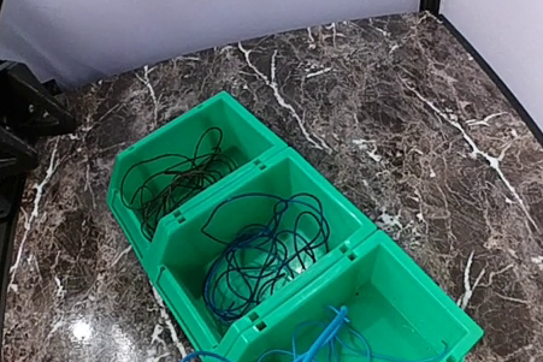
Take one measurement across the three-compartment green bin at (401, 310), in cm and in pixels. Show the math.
Real size ≈ 17.5 cm
Edge pixels: (205, 350), (346, 199)
Size in the image = √((346 - 205)² + (350 - 199)²) = 207 px
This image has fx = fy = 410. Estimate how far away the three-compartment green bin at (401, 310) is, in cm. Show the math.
Depth = focal length · real size / size in the image = 410 · 17.5 / 207 = 34.7 cm
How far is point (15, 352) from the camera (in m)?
0.382
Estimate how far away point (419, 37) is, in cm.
60.5
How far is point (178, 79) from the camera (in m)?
0.604
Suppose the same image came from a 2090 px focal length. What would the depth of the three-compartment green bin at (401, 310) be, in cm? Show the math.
Depth = focal length · real size / size in the image = 2090 · 17.5 / 207 = 176.7 cm
